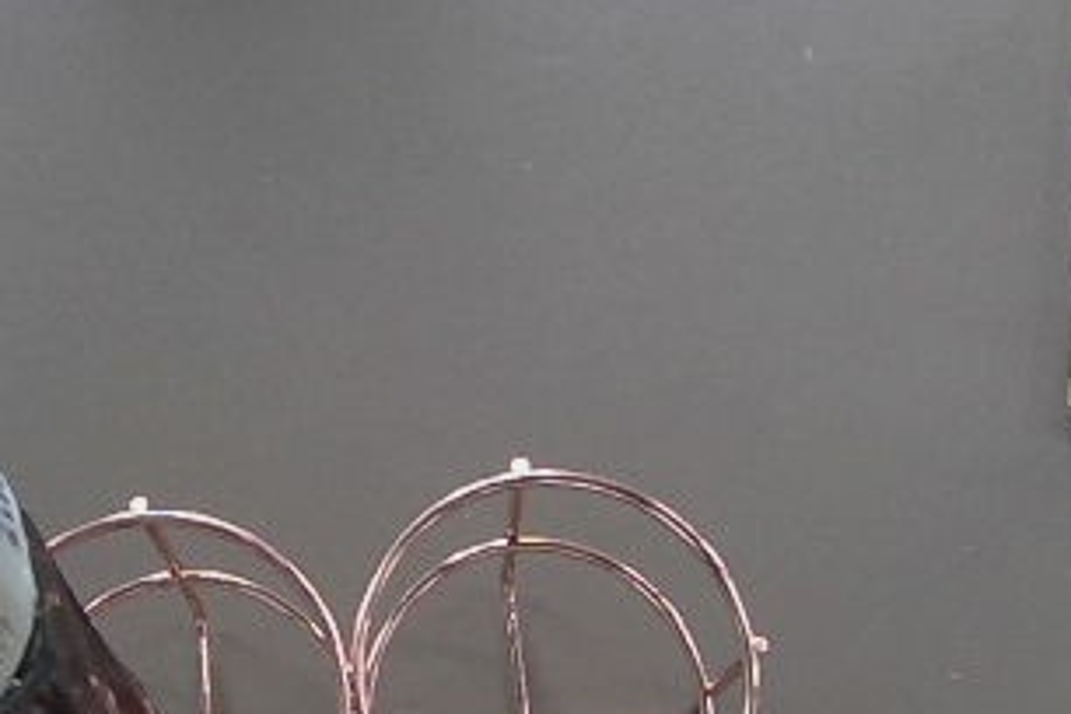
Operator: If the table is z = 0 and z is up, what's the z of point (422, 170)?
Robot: 0.000 m
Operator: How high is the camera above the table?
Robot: 0.458 m
